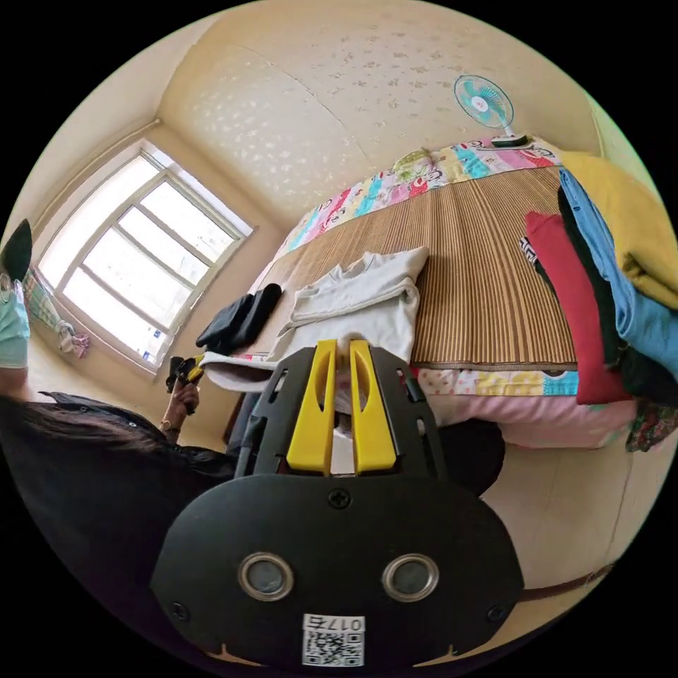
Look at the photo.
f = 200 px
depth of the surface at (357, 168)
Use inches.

48.5in

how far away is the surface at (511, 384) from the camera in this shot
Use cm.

24.8cm

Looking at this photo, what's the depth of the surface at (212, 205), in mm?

1621mm

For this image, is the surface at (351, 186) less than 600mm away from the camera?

No

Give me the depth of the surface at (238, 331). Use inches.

38.9in

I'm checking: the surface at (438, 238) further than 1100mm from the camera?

No

